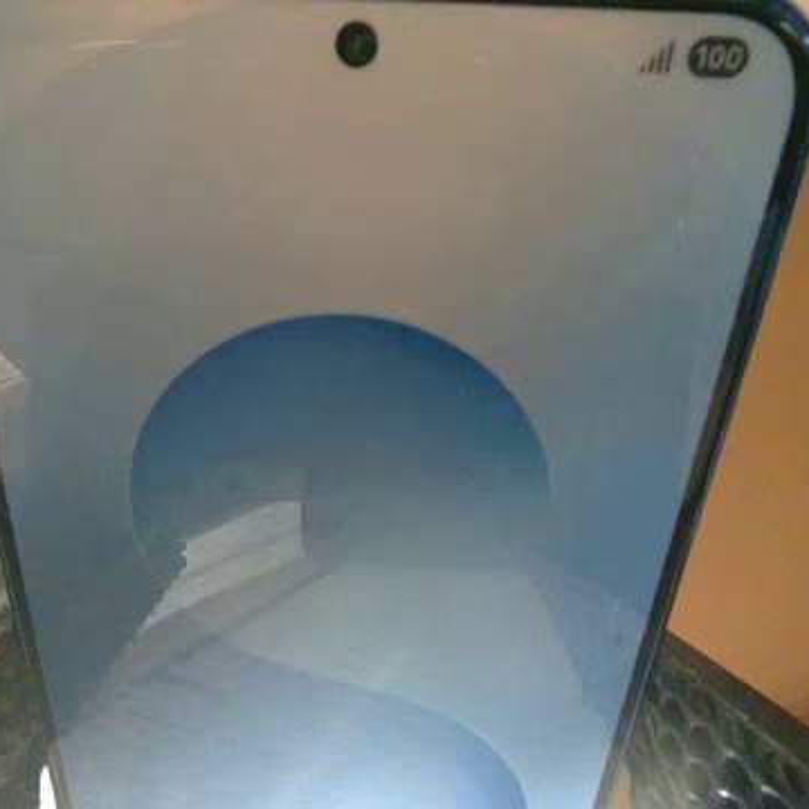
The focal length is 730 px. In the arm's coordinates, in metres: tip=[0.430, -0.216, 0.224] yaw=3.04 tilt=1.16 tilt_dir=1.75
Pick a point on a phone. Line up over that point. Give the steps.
Phone: pixel (360, 239)
Going straight down, the gripper lands at: (342, 664)
Offset right in the picture ≈ 0.027 m
Offset up in the picture ≈ 0.032 m
Picture right, in the arm's axes = (cos(yaw), sin(yaw)) = (cos(3.04), sin(3.04)) = (-0.995, 0.101)
Picture up, in the arm's axes = (-sin(yaw), cos(yaw)) = (-0.101, -0.995)
Move = offset right × picture right + offset up × picture up = 0.027 × (-0.995, 0.101) + 0.032 × (-0.101, -0.995) = (-0.030, -0.029) m
New position = tip + move = (0.430, -0.216) + (-0.030, -0.029) = (0.400, -0.245) m
Length of the move = √((-0.030)² + (-0.029)²) = 0.042 m
Lined up already (within 0.02 m)? 0.042 ≥ 0.02, so no
